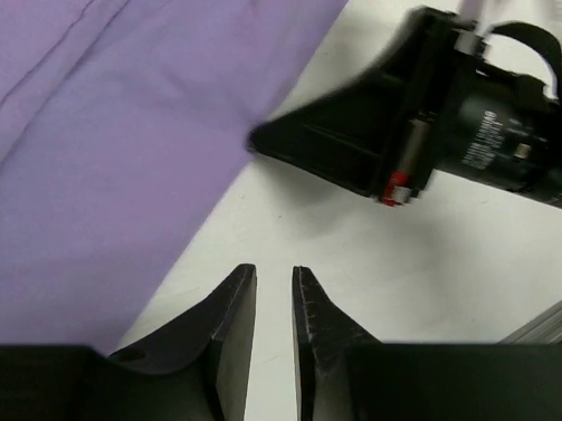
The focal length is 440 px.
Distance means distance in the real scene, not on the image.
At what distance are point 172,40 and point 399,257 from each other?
0.769 feet

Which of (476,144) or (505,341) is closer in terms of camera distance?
(476,144)

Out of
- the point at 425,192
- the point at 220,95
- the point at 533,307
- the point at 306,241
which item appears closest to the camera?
the point at 220,95

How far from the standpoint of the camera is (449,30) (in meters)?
0.22

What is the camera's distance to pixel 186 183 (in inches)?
9.81

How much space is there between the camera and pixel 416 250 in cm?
37.1

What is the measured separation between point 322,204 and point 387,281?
0.09m

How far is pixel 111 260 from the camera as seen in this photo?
0.23 metres

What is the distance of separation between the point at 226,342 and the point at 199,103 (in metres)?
0.19

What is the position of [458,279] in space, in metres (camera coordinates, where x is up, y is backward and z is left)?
(-0.066, -0.410, -0.169)

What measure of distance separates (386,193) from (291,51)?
0.12m

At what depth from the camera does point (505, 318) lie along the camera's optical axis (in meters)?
0.47

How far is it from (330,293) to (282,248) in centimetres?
5.5

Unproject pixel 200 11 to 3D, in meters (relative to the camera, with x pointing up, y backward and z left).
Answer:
(0.112, -0.251, 0.045)

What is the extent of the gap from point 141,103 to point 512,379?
0.759ft

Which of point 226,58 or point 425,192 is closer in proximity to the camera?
point 226,58

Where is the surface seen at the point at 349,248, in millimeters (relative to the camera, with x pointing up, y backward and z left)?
(-28, -325, -51)

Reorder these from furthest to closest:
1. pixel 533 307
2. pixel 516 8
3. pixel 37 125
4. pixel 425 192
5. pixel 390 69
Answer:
pixel 533 307, pixel 516 8, pixel 425 192, pixel 390 69, pixel 37 125

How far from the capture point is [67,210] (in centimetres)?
21.4

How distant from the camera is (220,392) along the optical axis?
0.253 ft

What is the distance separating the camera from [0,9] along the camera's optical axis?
197 millimetres

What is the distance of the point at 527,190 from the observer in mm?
252

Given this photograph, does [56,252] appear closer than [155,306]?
Yes
